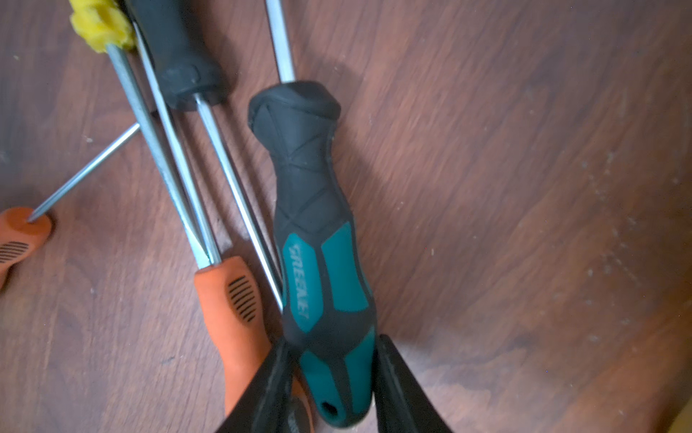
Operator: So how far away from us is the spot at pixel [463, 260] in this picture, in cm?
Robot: The spot at pixel [463, 260] sits about 9.5 cm away.
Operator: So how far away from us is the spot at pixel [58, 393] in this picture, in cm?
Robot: The depth is 13.0 cm.
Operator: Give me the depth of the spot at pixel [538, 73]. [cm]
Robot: It's about 8.0 cm away.
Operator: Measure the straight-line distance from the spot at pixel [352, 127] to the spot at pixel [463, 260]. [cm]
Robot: Around 6.4 cm.
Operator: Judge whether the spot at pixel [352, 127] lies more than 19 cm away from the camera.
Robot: no
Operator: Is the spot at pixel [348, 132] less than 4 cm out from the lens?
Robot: no
